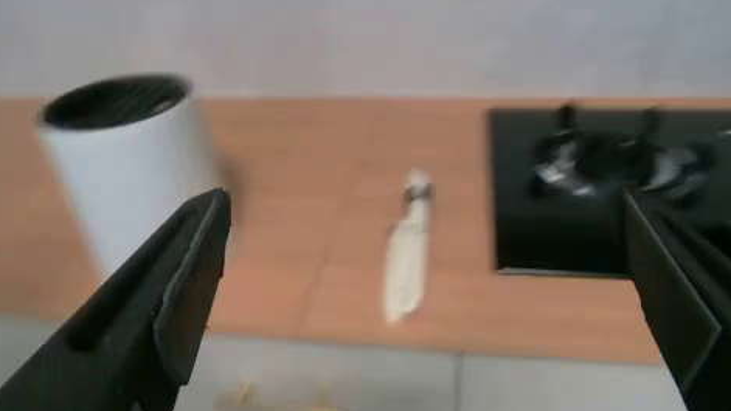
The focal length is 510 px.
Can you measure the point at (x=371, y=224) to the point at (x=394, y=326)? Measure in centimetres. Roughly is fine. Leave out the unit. 17
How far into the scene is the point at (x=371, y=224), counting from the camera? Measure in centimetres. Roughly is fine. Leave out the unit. 63
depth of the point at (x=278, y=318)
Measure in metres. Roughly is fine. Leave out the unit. 0.51
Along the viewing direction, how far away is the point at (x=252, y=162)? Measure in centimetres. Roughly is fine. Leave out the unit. 78
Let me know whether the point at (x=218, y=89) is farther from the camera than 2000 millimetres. nope
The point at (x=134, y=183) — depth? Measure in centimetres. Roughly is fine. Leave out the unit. 47
